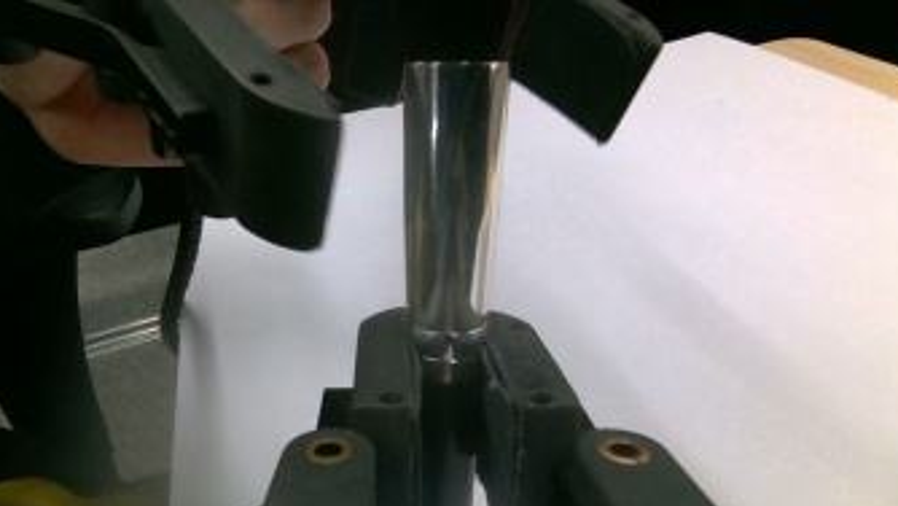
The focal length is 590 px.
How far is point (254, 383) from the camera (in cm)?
28.6
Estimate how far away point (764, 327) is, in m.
0.268
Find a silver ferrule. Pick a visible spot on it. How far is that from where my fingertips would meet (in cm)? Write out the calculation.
Where the fingertips would meet: pixel (435, 355), depth ≈ 11.2 cm
Silver ferrule: pixel (455, 92), depth ≈ 7.5 cm
Forward = object depth − fingertip depth = 7.5 − 11.2 = -3.7 cm
Right of the fingertips ≈ 0.0 cm
Down from the fingertips ≈ -3.6 cm
Total distance = √(forward² + right² + down²) = √((-3.7)² + 0.0² + (-3.6)²) = 5.2 cm
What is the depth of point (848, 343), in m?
0.255
